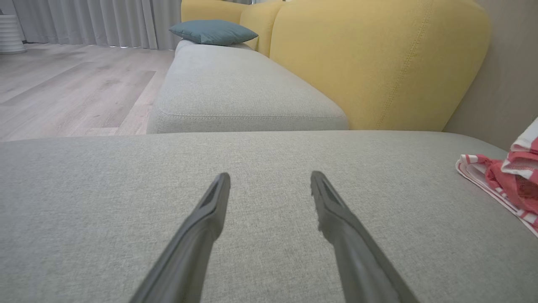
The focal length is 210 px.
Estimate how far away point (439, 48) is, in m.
0.48
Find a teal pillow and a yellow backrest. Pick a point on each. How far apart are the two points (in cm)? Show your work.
Teal pillow: at (206, 32), depth: about 134.5 cm
Yellow backrest: at (389, 54), depth: about 52.4 cm
Offset in the image plane: about 93.0 cm
Depth offset = 134.5 - 52.4 = 82.1 cm
Total distance = sqrt(offset in the image plane^2 + depth offset^2) = sqrt(93.0^2 + 82.1^2) = 124.1 cm
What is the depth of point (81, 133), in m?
0.93
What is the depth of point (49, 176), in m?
0.21
